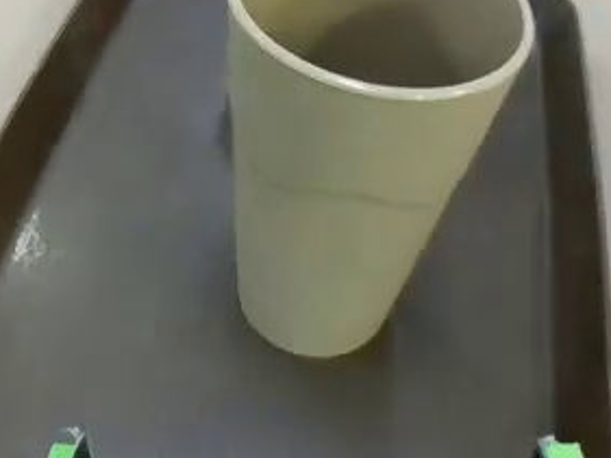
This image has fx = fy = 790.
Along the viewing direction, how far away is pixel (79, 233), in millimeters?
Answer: About 343 millimeters from the camera.
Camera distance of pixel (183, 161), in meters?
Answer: Looks like 0.372 meters.
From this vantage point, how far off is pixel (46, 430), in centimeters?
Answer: 28.6 centimeters from the camera.
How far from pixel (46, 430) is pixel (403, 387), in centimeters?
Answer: Close to 14.2 centimeters.
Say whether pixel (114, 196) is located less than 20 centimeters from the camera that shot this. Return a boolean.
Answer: false
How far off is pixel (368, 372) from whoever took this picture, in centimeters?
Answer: 31.6 centimeters from the camera.
